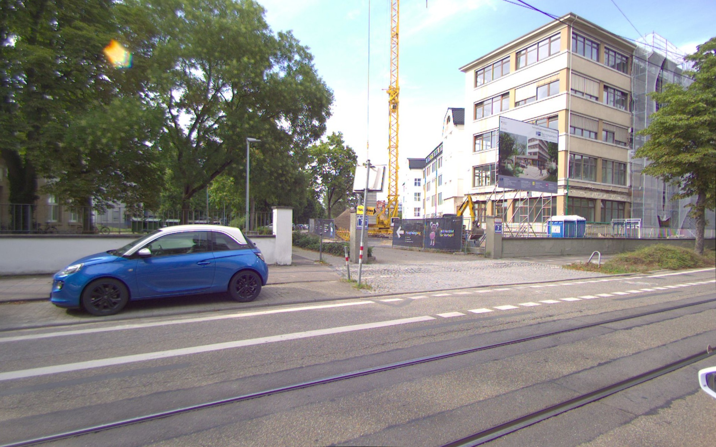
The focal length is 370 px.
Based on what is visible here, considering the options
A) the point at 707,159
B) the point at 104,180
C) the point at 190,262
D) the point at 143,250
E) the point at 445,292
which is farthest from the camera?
the point at 707,159

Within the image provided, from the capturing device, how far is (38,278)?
341 inches

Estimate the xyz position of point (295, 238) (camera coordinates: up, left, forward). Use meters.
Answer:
(-0.70, 3.80, 21.44)

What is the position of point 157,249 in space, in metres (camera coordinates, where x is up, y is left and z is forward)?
(-0.41, 3.69, 6.68)

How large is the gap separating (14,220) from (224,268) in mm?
17545

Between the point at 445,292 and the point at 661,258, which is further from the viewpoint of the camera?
the point at 661,258

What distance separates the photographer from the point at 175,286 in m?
6.69

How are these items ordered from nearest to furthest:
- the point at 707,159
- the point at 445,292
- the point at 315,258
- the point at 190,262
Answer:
1. the point at 190,262
2. the point at 445,292
3. the point at 315,258
4. the point at 707,159

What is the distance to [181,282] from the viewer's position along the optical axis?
6717 mm

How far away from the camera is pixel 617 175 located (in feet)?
138

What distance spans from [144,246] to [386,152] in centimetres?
3782

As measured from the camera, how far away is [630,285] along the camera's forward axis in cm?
990

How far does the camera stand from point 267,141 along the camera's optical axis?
56.1 feet

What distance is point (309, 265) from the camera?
1222 centimetres

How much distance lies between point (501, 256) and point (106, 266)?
15556mm

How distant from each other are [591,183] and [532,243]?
24597 mm

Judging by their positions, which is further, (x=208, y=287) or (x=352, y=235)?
(x=352, y=235)

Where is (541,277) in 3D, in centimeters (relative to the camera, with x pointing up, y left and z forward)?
(-158, -581, 1181)

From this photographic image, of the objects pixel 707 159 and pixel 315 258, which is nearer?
pixel 315 258

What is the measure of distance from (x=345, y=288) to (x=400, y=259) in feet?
21.5

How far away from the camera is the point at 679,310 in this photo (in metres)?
6.75

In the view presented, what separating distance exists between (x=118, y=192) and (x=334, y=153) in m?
26.2

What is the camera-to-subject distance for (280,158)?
717 inches
